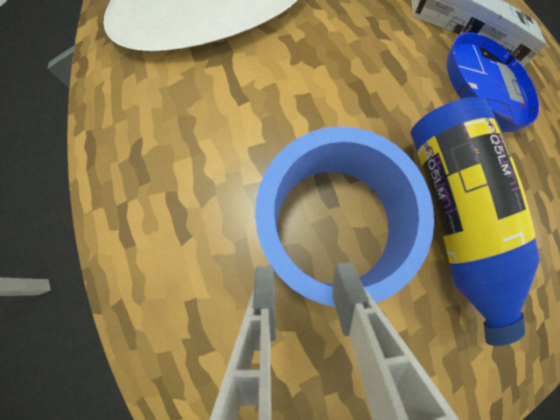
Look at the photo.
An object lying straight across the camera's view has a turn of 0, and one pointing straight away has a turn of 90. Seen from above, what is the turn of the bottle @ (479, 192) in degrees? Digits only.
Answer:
78
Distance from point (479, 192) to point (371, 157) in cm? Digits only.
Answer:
6.7
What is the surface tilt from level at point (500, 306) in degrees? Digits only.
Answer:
53
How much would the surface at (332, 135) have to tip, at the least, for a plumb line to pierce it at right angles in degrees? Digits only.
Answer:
0
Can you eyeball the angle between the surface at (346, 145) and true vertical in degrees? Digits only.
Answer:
2
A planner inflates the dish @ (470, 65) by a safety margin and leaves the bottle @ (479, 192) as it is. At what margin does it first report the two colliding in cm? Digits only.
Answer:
3.3
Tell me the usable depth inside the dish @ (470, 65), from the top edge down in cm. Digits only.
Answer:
1.6
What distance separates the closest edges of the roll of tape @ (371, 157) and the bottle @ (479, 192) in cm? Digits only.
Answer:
1.7
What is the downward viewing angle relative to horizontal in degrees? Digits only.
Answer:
78
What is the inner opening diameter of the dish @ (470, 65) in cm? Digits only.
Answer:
10.8
